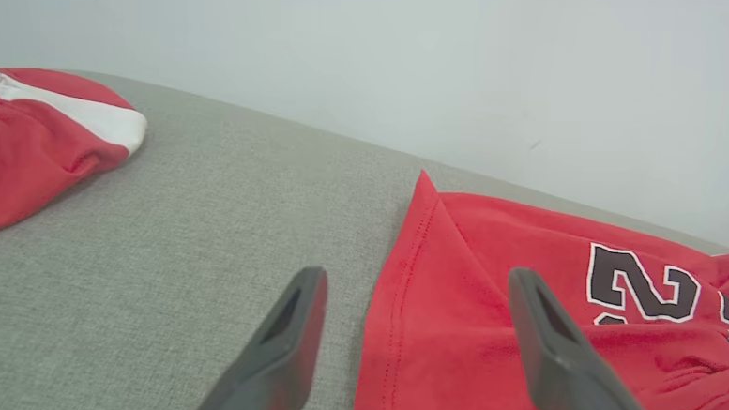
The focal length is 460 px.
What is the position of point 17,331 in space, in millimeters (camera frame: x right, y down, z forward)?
(-151, 55, 199)

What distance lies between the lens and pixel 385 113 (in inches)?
25.27

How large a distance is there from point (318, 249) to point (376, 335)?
8.4 centimetres

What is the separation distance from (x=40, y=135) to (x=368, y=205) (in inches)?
8.02

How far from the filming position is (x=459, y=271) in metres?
0.270

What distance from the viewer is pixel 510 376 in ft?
0.648

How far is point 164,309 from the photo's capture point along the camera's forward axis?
0.729 ft

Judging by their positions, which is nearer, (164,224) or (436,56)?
(164,224)

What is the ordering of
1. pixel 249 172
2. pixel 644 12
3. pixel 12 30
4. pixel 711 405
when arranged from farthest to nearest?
pixel 12 30 → pixel 644 12 → pixel 249 172 → pixel 711 405

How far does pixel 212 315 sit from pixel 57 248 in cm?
9.1

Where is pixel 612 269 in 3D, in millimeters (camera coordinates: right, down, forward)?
(167, 43, 290)

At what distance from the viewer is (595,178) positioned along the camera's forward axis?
0.661m

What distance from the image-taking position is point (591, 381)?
6.9 centimetres

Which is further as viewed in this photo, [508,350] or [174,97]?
[174,97]

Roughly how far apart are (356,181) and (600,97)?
42.4 centimetres

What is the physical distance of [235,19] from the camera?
603 mm

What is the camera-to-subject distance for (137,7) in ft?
1.985

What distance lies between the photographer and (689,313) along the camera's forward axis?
0.879ft

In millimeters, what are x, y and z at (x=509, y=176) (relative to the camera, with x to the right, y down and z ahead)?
(216, -42, 669)

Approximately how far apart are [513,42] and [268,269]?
1.566 feet

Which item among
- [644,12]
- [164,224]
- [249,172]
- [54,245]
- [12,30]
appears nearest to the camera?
[54,245]

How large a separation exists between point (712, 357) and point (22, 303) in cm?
35.9

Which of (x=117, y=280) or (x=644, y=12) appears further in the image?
(x=644, y=12)
